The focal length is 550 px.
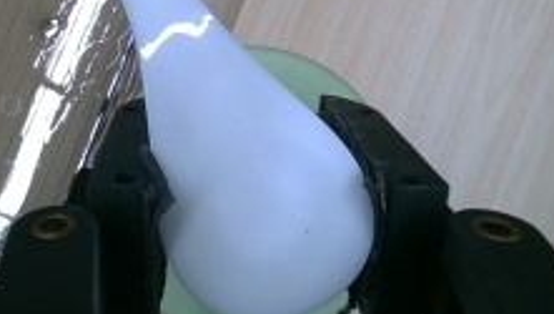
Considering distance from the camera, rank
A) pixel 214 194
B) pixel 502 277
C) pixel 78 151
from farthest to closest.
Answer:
pixel 78 151 → pixel 214 194 → pixel 502 277

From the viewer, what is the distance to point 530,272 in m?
0.07

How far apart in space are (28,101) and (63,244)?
291mm

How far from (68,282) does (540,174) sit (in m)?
0.33

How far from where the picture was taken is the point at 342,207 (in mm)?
87

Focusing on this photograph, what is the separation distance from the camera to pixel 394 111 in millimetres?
337

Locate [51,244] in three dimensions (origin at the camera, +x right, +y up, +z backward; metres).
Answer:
(-0.028, -0.011, -0.065)

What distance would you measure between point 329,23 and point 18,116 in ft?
0.66

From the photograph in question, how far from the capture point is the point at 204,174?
0.09 m

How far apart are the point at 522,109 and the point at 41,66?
29.4 cm

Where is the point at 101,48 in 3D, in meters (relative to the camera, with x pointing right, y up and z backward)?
(-0.110, 0.068, -0.327)

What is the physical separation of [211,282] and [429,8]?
11.73 inches

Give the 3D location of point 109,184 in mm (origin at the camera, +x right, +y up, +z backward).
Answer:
(-24, -4, -76)

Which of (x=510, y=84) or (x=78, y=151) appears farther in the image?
(x=510, y=84)

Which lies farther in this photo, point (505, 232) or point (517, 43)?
point (517, 43)

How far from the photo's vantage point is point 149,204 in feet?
0.26

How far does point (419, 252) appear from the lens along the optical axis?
0.09m

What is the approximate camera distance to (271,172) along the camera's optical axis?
88 millimetres

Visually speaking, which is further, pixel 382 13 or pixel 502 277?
pixel 382 13

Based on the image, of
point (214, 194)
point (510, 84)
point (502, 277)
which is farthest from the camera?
point (510, 84)

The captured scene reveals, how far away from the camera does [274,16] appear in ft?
1.10

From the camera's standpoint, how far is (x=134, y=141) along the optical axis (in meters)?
0.09
